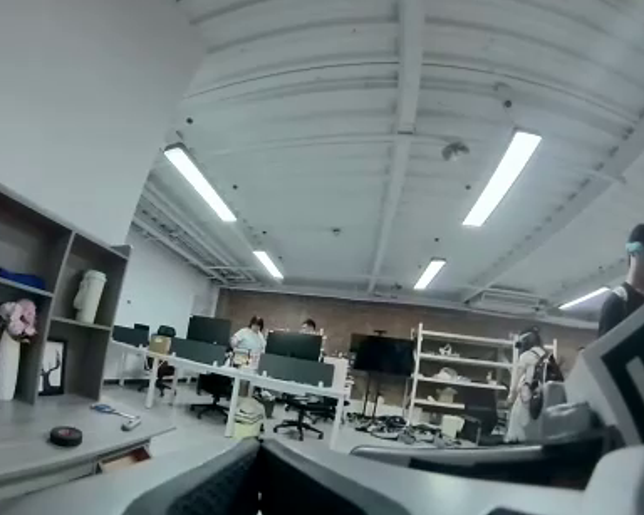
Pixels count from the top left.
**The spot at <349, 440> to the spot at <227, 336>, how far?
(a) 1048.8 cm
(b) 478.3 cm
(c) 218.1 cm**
c

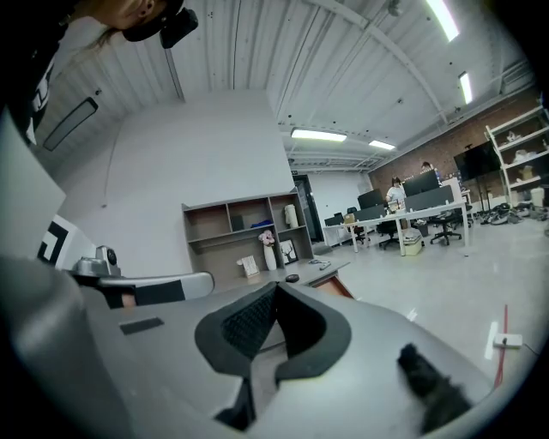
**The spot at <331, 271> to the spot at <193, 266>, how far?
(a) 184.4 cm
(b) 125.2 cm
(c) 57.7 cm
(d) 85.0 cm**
d

